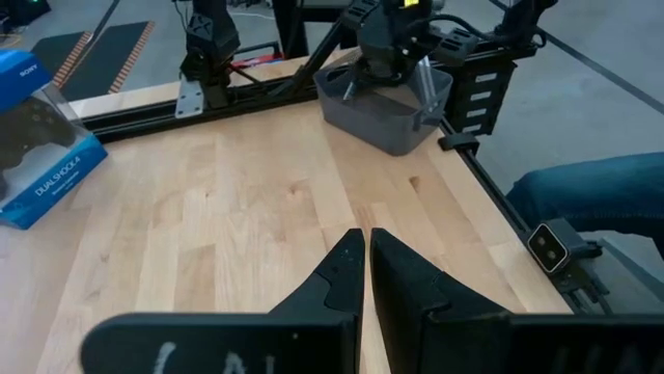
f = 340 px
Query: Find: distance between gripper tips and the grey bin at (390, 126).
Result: 38.9 centimetres
